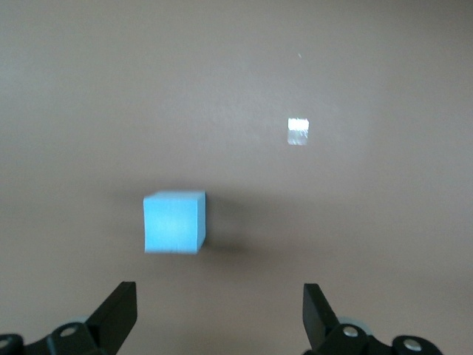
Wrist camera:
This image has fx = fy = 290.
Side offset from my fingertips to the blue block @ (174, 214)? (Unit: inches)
2.4 in left
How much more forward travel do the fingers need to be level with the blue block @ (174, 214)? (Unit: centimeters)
15.6 cm
